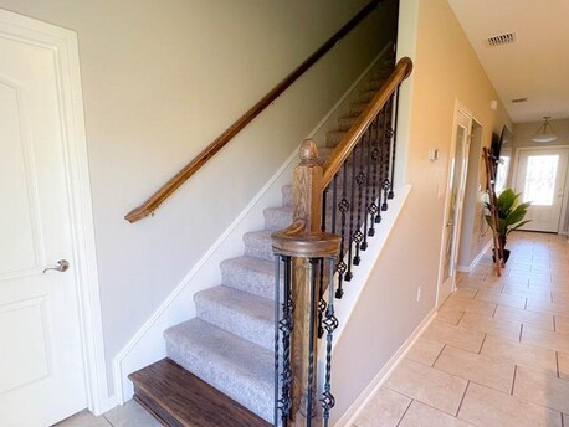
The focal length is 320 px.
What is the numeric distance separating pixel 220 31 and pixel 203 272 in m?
1.64

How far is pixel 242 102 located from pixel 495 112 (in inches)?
179

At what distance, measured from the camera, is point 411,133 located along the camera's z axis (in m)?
2.27

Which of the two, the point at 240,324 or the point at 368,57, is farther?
the point at 368,57

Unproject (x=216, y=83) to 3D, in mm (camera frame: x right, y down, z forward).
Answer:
(-474, -873, 2206)

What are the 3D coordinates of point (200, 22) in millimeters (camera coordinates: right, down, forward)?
(-547, -1205, 2077)

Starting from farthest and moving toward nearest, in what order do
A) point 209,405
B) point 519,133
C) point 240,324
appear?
point 519,133, point 240,324, point 209,405

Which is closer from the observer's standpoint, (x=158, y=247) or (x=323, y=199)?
(x=323, y=199)

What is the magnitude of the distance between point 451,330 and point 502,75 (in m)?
3.35

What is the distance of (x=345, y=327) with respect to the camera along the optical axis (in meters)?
1.61

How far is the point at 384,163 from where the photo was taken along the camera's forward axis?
7.37 feet

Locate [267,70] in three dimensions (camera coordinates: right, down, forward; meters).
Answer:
(-0.15, -1.11, 2.59)

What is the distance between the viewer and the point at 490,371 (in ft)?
7.87

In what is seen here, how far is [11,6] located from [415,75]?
2189 mm

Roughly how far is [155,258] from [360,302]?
1221 mm

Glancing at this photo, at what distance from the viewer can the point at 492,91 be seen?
4.94 meters

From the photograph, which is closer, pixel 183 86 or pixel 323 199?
pixel 323 199

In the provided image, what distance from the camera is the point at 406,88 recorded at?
221cm

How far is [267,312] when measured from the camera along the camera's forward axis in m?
1.89

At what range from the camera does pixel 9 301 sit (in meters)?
1.40

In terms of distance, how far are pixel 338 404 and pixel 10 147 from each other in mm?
2012

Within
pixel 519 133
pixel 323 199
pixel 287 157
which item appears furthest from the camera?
pixel 519 133

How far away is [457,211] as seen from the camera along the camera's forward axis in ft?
13.0
